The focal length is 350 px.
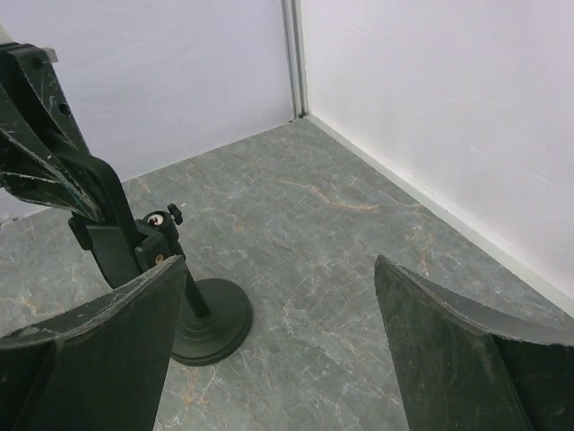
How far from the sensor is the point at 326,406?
1.126ft

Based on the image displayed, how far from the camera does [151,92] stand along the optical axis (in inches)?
27.44

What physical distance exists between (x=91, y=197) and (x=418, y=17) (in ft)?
1.494

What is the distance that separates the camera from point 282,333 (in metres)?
0.408

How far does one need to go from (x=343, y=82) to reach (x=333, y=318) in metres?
0.463

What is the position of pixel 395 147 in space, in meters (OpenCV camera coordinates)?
(0.190, -0.118, 0.603)

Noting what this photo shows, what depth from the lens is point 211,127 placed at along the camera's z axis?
791 millimetres

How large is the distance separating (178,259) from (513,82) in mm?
411

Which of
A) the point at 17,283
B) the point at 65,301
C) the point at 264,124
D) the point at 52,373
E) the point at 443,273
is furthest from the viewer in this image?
the point at 264,124

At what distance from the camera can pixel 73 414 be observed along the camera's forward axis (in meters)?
0.070

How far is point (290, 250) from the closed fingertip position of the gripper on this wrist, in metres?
0.356

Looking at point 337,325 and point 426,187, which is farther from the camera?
point 426,187

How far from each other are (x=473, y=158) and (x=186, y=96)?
0.557 m

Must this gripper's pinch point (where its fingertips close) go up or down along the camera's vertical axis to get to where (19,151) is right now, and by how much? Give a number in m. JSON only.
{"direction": "up", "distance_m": 0.068}

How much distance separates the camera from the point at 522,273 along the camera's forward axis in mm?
428

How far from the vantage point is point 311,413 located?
13.38 inches

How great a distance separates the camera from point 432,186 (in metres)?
0.556

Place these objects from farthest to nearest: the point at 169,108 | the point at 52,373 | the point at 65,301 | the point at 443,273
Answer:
1. the point at 169,108
2. the point at 65,301
3. the point at 443,273
4. the point at 52,373

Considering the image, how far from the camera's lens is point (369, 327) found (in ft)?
1.313

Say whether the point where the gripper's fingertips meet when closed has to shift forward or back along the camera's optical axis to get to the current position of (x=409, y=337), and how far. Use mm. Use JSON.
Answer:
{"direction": "back", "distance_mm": 38}

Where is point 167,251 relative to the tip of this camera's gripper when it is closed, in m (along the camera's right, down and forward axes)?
(-0.093, 0.008, 0.133)

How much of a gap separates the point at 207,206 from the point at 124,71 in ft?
1.024

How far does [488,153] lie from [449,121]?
7.1 centimetres

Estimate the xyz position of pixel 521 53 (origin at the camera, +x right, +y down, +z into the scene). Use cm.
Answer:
(24.6, -17.0, 36.2)

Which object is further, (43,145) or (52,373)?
(43,145)

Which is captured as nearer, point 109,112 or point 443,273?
point 443,273

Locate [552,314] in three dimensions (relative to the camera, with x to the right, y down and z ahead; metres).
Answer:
(0.295, 0.109, 0.384)
